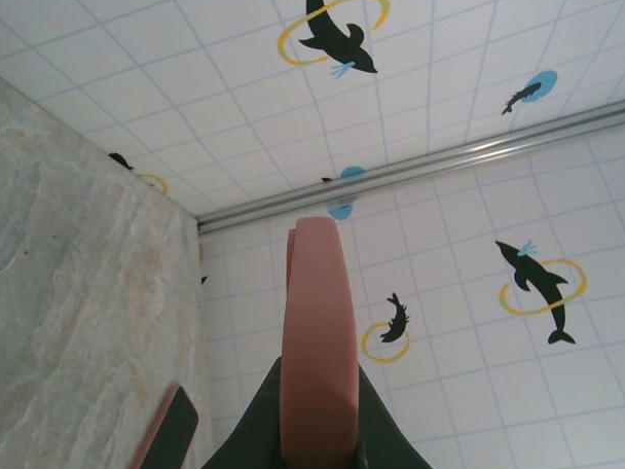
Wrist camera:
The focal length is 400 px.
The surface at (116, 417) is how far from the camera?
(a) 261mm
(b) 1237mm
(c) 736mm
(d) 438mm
d
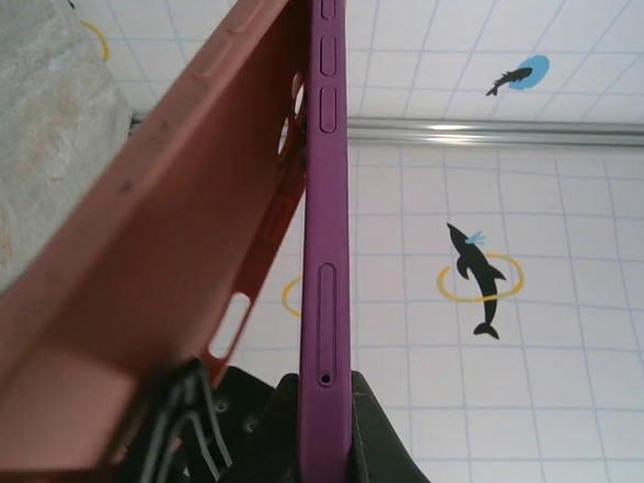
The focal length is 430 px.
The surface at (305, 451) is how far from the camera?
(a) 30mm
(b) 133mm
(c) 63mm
c
